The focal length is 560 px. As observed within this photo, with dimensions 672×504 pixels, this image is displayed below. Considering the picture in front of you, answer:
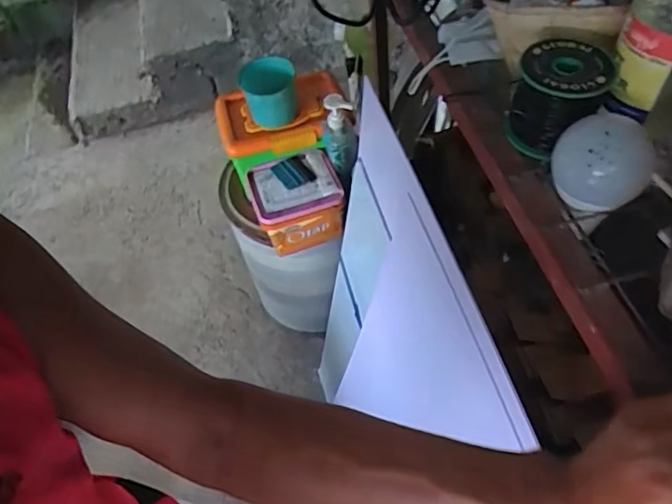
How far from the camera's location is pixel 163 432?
354 mm

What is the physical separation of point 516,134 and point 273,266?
978mm

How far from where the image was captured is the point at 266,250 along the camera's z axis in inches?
52.78

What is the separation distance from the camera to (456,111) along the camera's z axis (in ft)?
1.667

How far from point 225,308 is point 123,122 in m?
0.999

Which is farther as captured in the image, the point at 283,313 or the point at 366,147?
the point at 283,313

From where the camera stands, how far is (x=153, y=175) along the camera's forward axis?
2150mm

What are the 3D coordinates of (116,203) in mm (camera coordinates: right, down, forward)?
(-813, -178, 2072)

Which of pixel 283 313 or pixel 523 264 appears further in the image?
pixel 283 313

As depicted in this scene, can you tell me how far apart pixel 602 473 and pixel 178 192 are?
6.368 feet

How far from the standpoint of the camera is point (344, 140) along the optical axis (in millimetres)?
1143

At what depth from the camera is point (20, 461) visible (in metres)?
0.253

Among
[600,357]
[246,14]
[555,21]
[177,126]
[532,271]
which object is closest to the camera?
[600,357]

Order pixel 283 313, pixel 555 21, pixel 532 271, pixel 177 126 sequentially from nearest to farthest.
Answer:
1. pixel 555 21
2. pixel 532 271
3. pixel 283 313
4. pixel 177 126

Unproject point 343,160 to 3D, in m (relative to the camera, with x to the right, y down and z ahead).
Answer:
(0.017, -0.191, 1.166)

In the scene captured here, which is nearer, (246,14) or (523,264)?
(523,264)

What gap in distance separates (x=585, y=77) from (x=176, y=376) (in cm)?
36.6

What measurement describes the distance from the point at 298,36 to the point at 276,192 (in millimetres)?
1027

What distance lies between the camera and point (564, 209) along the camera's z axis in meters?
0.424

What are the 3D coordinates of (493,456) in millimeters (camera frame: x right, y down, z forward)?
(101, 132, 360)

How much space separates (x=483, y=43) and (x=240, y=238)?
3.060 ft

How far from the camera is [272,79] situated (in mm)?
1221

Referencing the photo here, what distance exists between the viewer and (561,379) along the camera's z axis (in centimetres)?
66.3
